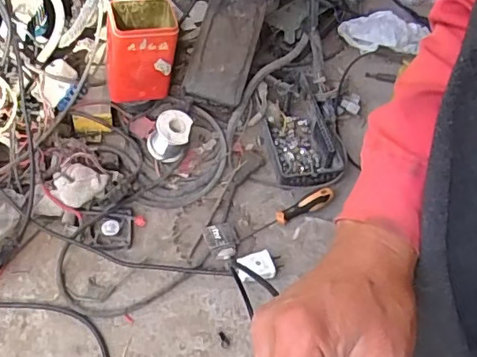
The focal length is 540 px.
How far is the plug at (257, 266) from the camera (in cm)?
64.6
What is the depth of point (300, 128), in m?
0.76
